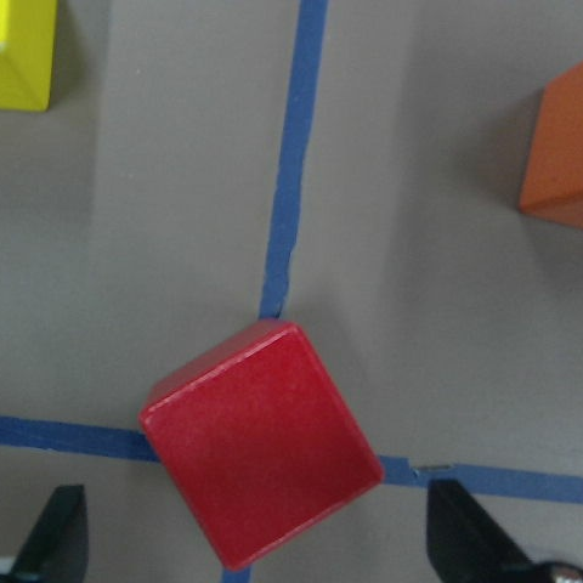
Question: Calculate the tool-frame translation, excluding approach, that aligns the gripper with the red block at [260, 443]. Give it in m. No need to be exact.
Answer: Move 0.00m to the right and 0.02m up.

